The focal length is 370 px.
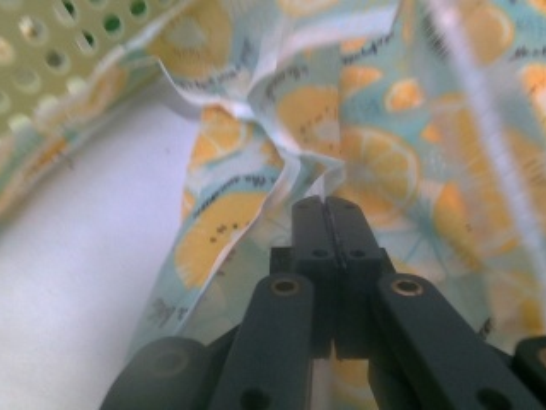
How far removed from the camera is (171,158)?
7.22 inches

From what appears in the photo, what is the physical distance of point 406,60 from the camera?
159 mm

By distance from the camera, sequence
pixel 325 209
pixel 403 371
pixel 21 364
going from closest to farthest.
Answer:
pixel 403 371 < pixel 325 209 < pixel 21 364

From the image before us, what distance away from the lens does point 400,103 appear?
0.16 meters

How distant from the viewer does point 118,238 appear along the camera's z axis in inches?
6.56

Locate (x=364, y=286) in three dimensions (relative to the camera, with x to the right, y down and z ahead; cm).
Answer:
(1.9, 1.7, 7.7)

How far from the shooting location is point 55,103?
174mm

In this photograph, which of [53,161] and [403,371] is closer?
[403,371]

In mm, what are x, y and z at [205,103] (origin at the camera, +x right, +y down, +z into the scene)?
(-33, -51, 187)

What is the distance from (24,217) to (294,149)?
0.428 feet

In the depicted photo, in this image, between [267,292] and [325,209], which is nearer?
[267,292]

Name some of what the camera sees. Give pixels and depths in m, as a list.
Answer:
- bag (441, 154): 0.140 m

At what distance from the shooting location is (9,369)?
147 millimetres

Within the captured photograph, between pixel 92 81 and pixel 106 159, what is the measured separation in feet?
0.12

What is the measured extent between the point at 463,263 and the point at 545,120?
0.06 meters

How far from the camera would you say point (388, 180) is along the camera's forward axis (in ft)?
0.47

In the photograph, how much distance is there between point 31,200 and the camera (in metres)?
0.18

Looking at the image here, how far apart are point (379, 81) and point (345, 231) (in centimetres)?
9.9
